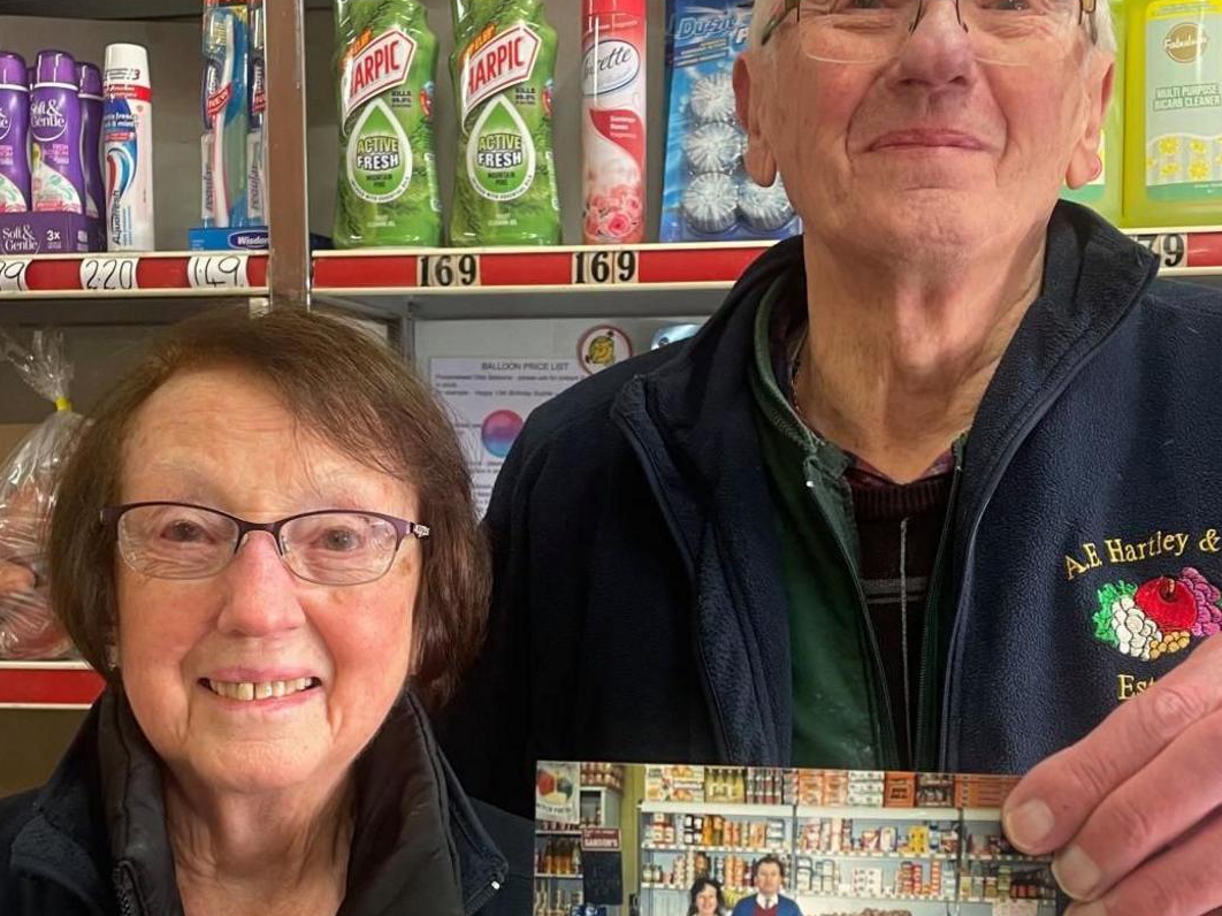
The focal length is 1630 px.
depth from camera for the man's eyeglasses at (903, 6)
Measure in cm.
73.1 cm
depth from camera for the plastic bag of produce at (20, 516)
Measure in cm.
118.9 cm
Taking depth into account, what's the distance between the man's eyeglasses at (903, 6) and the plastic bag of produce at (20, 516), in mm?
771 mm
